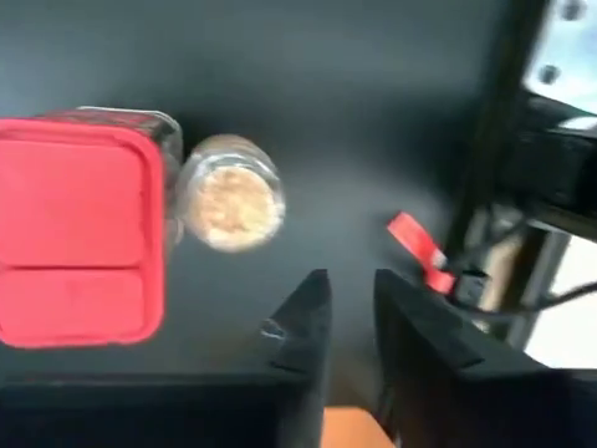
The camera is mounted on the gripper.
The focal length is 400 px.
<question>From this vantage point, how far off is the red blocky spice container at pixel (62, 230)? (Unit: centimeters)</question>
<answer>Somewhere near 11 centimeters.</answer>
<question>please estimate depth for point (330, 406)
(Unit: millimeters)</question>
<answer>254 millimeters.</answer>
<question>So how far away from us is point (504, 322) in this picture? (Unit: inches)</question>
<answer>It's roughly 9 inches from the lens.</answer>
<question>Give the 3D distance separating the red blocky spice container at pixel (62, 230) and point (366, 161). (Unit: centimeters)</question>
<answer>Roughly 14 centimeters in a straight line.</answer>
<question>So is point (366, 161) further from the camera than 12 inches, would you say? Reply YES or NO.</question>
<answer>NO.</answer>
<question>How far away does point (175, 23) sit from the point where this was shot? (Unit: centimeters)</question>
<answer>It's 17 centimeters away.</answer>
